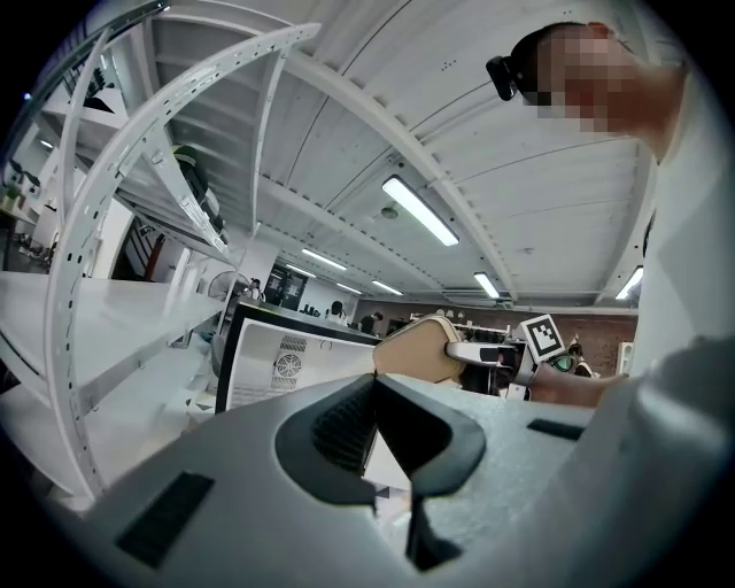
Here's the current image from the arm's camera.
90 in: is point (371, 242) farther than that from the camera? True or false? true
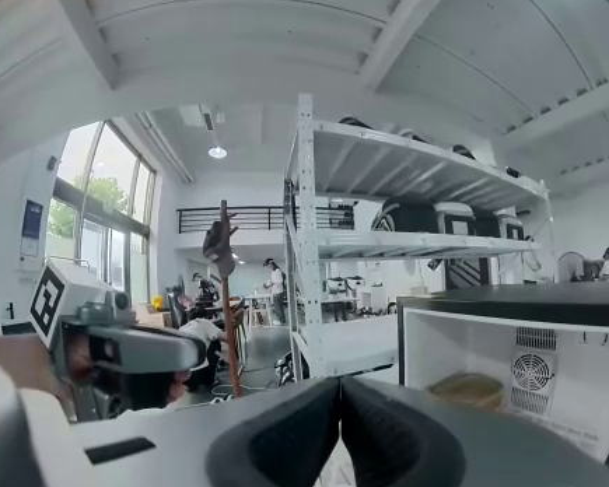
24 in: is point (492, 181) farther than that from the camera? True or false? true
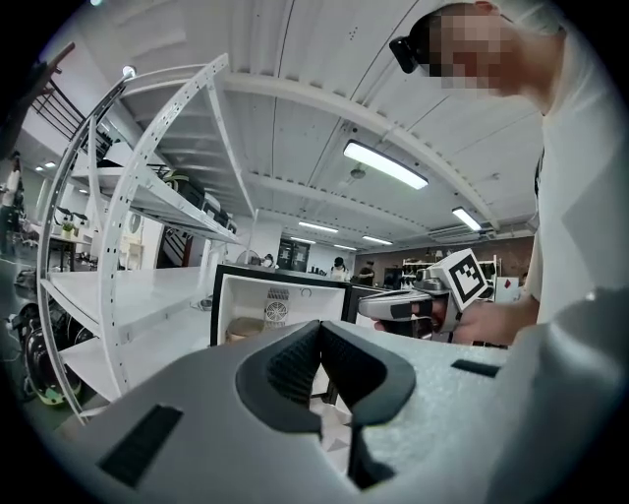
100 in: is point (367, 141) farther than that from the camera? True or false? false
